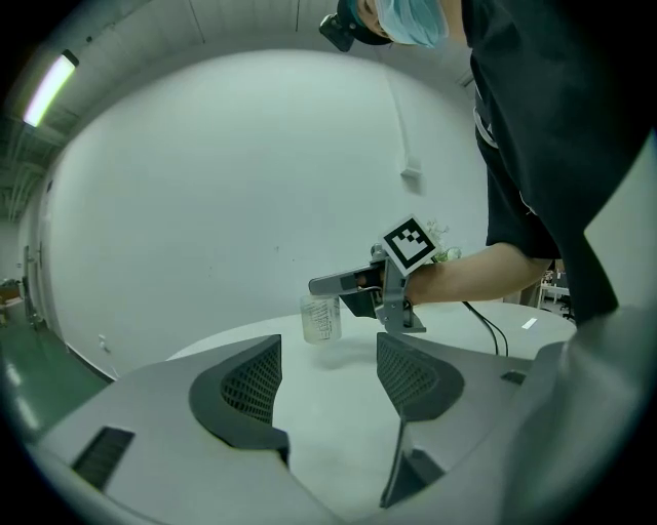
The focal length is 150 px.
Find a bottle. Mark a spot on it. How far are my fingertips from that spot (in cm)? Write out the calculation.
Where the fingertips would meet: at (340, 331), depth ~ 11.0 cm
Bottle: at (320, 320), depth ~ 22.6 cm
Ahead = object depth - fingertip depth = 22.6 - 11.0 = 11.6 cm
Right of the fingertips ~ -2.2 cm
Down from the fingertips ~ 3.7 cm
Straight-line distance = sqrt(ahead**2 + right**2 + down**2) = sqrt(11.6**2 + (-2.2)**2 + 3.7**2) = 12.4 cm
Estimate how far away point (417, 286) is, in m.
0.19
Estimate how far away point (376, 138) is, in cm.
55.9
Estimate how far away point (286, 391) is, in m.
0.21
